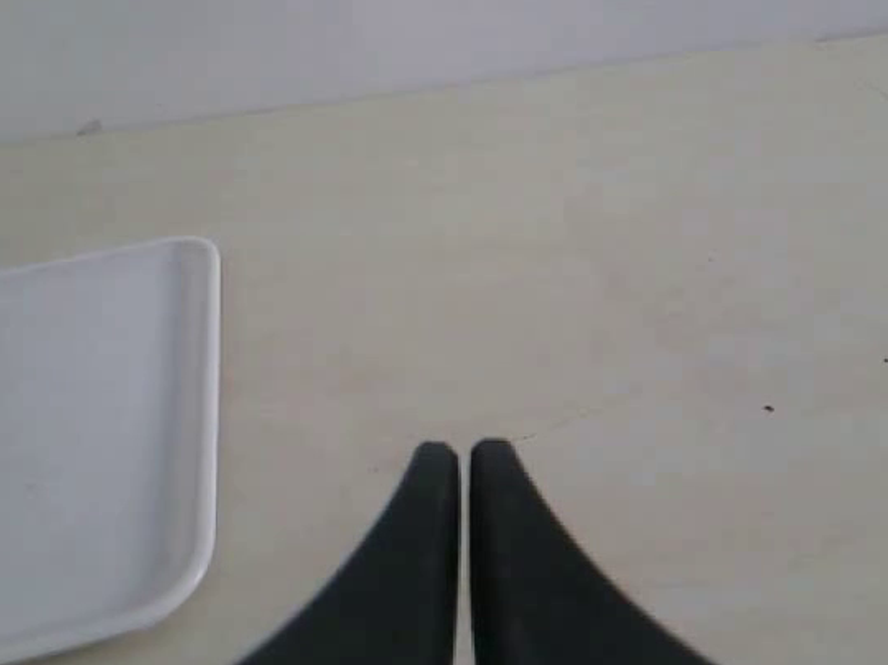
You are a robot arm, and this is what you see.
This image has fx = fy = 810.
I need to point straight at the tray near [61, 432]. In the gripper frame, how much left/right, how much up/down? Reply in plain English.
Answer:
The alignment correction needed for the tray near [61, 432] in the tool frame is 18.0 centimeters left and 12.0 centimeters down.
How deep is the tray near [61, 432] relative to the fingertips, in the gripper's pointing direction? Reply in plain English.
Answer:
Only counting the approach direction, the tray near [61, 432] is forward of the fingertip plane by 22.1 centimeters.
